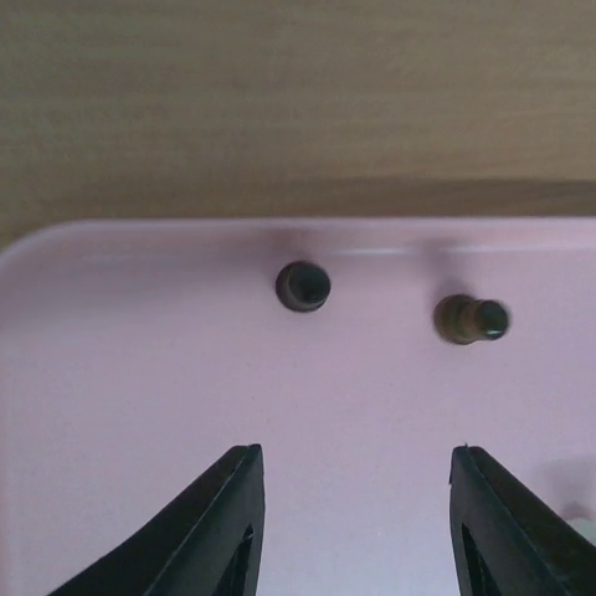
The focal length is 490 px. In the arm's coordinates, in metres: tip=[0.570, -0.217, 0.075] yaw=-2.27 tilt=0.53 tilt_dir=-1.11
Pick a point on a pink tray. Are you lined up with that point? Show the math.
Pink tray: at (132, 348)
Spot straight below the gripper: (320, 426)
Offset right in the image ≈ -0.053 m
Offset up in the image ≈ 0.024 m
Image right, in the arm's axes = (cos(yaw), sin(yaw)) = (cos(-2.27), sin(-2.27)) = (-0.644, -0.765)
Image up, in the arm's axes = (-sin(yaw), cos(yaw)) = (0.765, -0.644)
Move = offset right × image right + offset up × image up = -0.053 × (-0.644, -0.765) + 0.024 × (0.765, -0.644) = (0.052, 0.025) m
Goal = tip + move = (0.570, -0.217) + (0.052, 0.025) = (0.622, -0.192) m
Length of the move = √(0.052² + 0.025²) = 0.058 m
Lined up (within 0.02 m)? 0.058 ≥ 0.02, so no
